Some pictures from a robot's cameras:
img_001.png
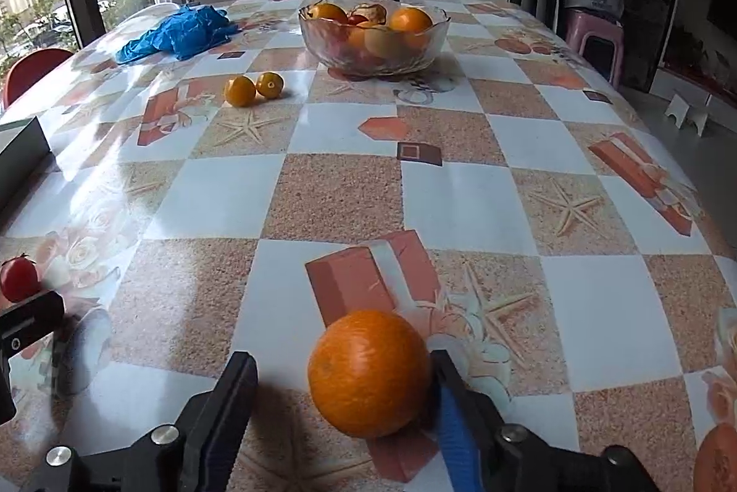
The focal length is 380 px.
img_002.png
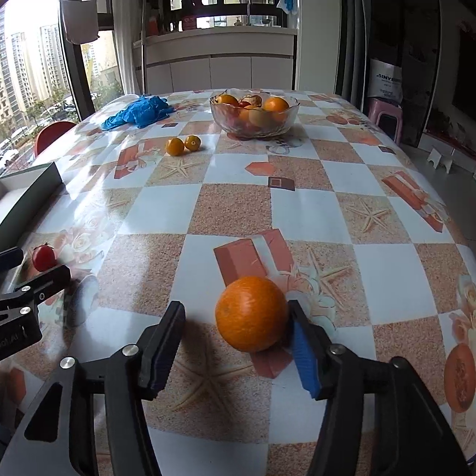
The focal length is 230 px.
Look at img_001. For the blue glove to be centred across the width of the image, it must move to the right.
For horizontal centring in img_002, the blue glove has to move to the right.
